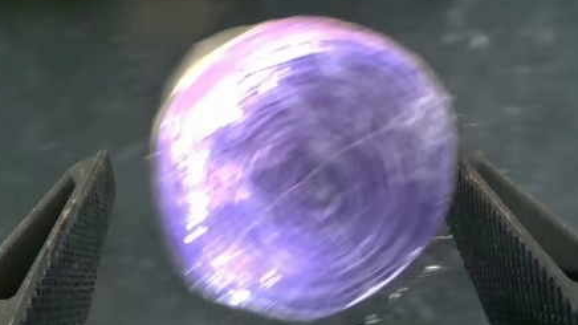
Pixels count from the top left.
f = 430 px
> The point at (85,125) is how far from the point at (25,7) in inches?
2.0
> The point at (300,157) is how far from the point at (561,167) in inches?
8.8
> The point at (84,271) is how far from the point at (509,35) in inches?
8.4
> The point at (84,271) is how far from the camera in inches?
3.7
